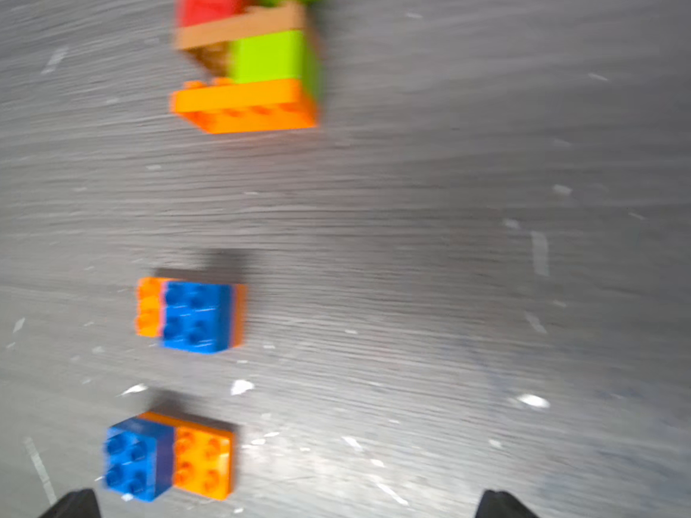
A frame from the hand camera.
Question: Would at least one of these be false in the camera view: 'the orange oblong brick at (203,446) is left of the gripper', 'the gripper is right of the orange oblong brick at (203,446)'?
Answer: No

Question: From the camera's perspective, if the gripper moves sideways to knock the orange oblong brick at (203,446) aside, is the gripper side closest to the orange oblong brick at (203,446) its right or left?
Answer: Left

